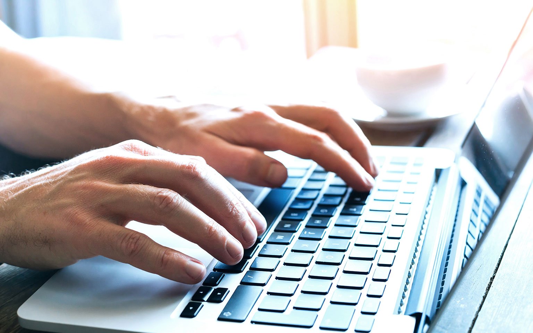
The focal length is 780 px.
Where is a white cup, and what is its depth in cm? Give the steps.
Location: (402, 78)
Endpoints: (357, 80), (446, 74)
Span in pixels = √((446 − 357)² + (80 − 74)²) = 89 px
Actual span ≈ 9.0 cm
Distance from the camera = focal length × actual span ÷ span in pixels = 780 × 9.0 ÷ 89 = 78.9 cm
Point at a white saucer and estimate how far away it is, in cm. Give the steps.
Location: (407, 121)
Endpoints: (354, 119), (463, 108)
Span in pixels = √((463 − 354)² + (119 − 108)²) = 110 px
Actual span ≈ 11.1 cm
Distance from the camera = focal length × actual span ÷ span in pixels = 780 × 11.1 ÷ 110 = 78.7 cm
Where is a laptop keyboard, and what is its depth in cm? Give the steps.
Location: (319, 250)
Endpoints: (183, 316), (421, 167)
Span in pixels = √((421 − 183)² + (316 − 167)²) = 281 px
Actual span ≈ 19.7 cm
Distance from the camera = focal length × actual span ÷ span in pixels = 780 × 19.7 ÷ 281 = 54.7 cm
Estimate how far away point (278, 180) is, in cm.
65.6
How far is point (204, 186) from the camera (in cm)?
55.1
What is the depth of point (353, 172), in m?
0.644
